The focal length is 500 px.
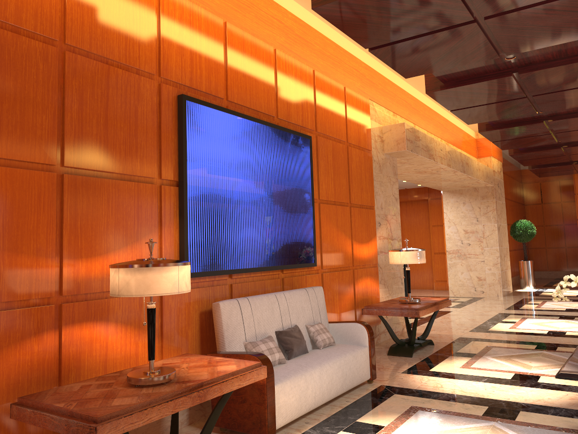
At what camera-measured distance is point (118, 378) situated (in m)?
2.94

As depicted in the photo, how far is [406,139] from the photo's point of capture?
750cm

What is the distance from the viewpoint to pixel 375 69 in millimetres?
7662

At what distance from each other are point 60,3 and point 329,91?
3.58 meters

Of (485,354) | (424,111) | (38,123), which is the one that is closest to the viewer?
(38,123)

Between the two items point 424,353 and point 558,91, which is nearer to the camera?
point 424,353

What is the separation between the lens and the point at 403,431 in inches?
141

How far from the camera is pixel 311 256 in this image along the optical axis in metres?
5.43

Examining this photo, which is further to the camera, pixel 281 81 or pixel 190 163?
pixel 281 81

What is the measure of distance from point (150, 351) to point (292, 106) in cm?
332

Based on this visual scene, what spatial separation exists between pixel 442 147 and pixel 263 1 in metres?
5.04

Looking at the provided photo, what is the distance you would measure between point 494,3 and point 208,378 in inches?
143

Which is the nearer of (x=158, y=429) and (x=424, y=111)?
(x=158, y=429)

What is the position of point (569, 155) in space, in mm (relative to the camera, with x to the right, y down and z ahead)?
(6643, -977, 11856)

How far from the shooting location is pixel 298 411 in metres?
3.74

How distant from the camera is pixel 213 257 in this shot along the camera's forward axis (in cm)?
412

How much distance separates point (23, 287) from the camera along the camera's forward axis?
285cm

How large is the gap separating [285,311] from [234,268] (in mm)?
629

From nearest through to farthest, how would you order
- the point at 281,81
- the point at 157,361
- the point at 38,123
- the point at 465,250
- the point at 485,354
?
1. the point at 38,123
2. the point at 157,361
3. the point at 281,81
4. the point at 485,354
5. the point at 465,250

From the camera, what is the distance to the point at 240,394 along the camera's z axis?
11.7 ft

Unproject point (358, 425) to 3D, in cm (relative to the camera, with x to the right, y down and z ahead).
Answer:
(52, 170, 373)

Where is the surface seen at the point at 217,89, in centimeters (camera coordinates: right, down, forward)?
(-64, -95, 443)

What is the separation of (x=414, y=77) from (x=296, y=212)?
4515 mm
